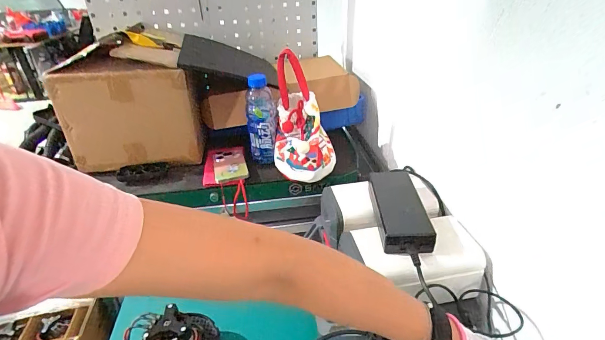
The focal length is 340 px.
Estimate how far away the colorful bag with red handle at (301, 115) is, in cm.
77.0
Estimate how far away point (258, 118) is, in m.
0.76
